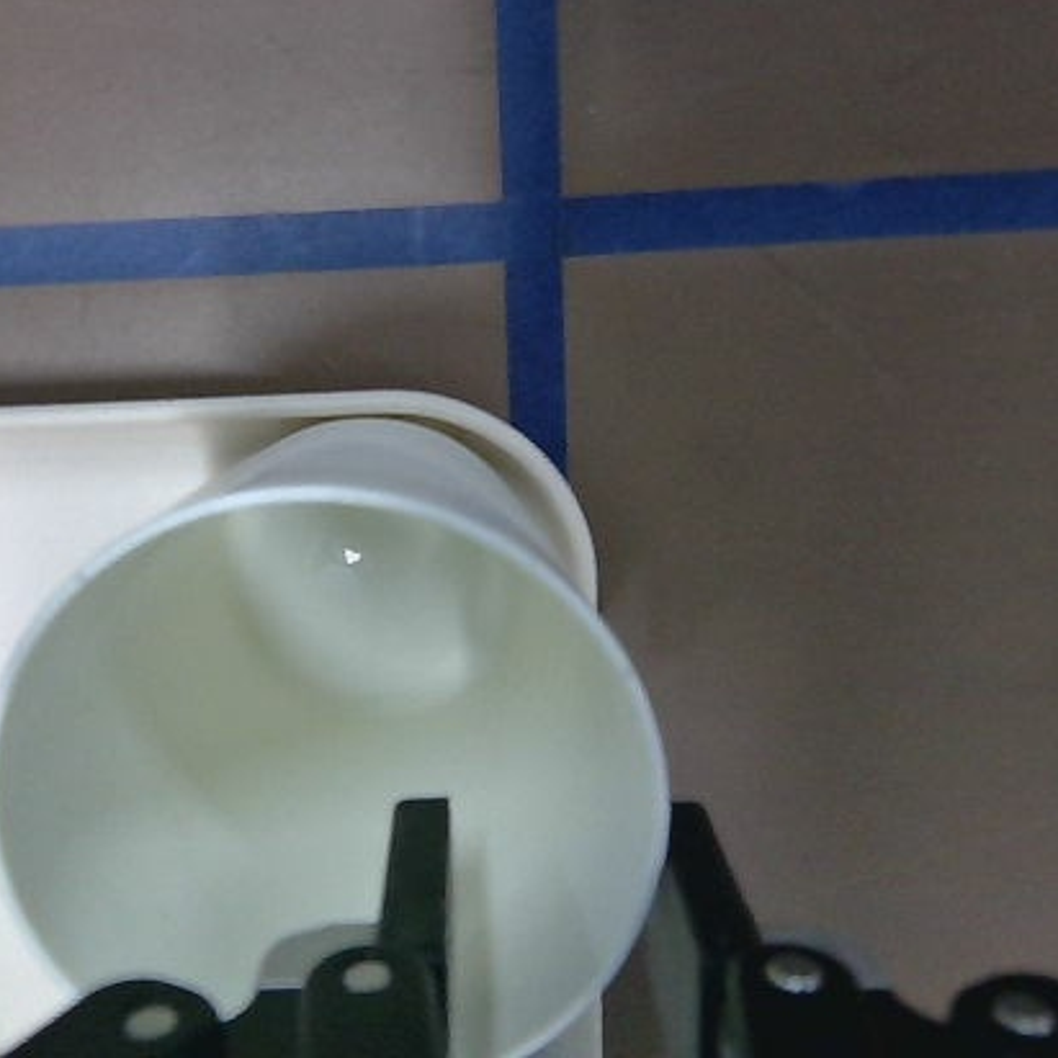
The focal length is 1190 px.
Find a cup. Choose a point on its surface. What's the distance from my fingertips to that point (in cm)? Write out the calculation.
Where the fingertips would meet: pixel (565, 873), depth: about 16.0 cm
Cup: pixel (348, 631), depth: about 21.3 cm
Ahead = object depth - fingertip depth = 21.3 - 16.0 = 5.3 cm
Right of the fingertips: about -3.5 cm
Down from the fingertips: about -2.4 cm
Distance = sqrt(ahead^2 + right^2 + down^2) = sqrt(5.3^2 + (-3.5)^2 + (-2.4)^2) = 6.8 cm
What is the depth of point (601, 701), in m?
0.167
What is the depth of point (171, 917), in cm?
16.2
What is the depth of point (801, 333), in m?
0.207
